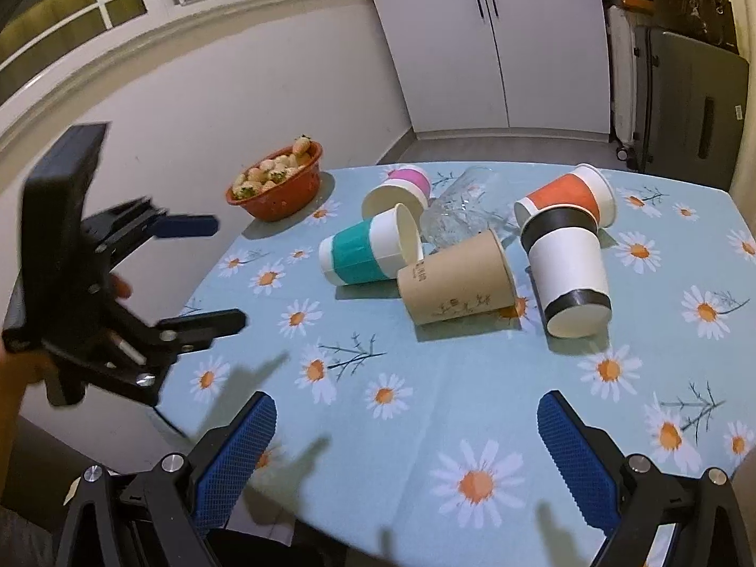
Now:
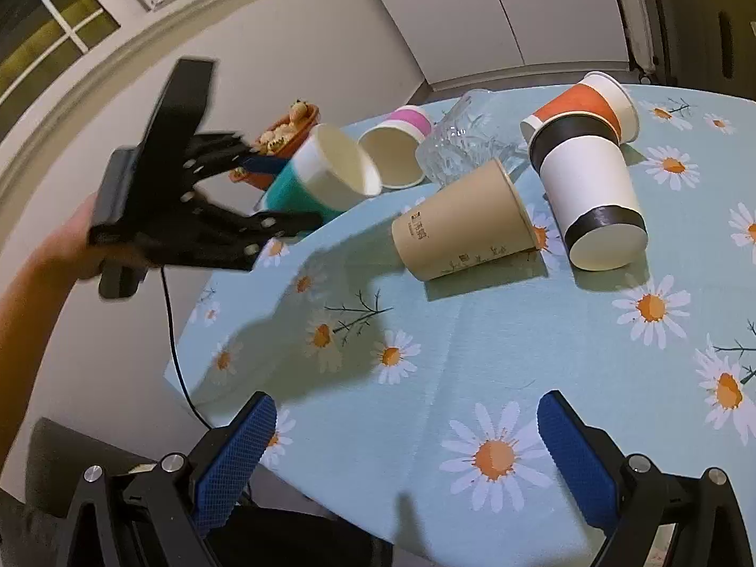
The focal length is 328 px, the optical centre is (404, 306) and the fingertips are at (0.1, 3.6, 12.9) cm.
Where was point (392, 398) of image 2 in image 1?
[385, 431]
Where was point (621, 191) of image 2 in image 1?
[595, 277]
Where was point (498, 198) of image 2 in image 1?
[491, 264]
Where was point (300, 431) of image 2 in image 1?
[291, 455]
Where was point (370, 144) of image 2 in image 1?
[376, 199]
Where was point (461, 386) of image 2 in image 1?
[448, 425]
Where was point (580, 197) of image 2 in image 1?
[562, 279]
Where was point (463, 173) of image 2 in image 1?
[461, 239]
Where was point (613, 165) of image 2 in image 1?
[592, 254]
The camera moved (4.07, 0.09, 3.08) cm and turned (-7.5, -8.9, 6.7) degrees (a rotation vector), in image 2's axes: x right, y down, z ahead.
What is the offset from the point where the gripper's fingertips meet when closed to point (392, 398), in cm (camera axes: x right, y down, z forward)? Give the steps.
In image 1: (385, 431)
Lens distortion: small
Without the rotation = (385, 431) rotated by (7.5, 8.9, -6.7) degrees = (448, 383)
Shift in x = 448 - 392 = 56 px
Pixels from centre = 448 - 404 = 44 px
Depth = (focal length * move right - pixels from centre * move ahead) / shift = (328 * 4.07 - 44 * 3.08) / 56 = (1334.96 - 135.52) / 56 = 1199.44 / 56 = 21.4 cm
Right of the camera: about -0.8 cm
Down from the camera: about 6.2 cm
Offset = (right, down, depth) - fingertips = (-0.8, 6.2, 21.4) - (0.1, 3.6, 12.9) = (-0.9, 2.6, 8.5) cm
If I closed now, would that point be between the fingertips? no
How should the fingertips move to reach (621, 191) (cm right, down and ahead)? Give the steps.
In image 1: (595, 277)
Lens distortion: too large to triangulate
Estimated depth: about 14.9 cm
Right of the camera: about 12.4 cm
Down from the camera: about -6.6 cm
Offset = (right, down, depth) - fingertips = (12.4, -6.6, 14.9) - (0.1, 3.6, 12.9) = (12.3, -10.2, 2.0) cm
If I closed now, would that point be between the fingertips? no
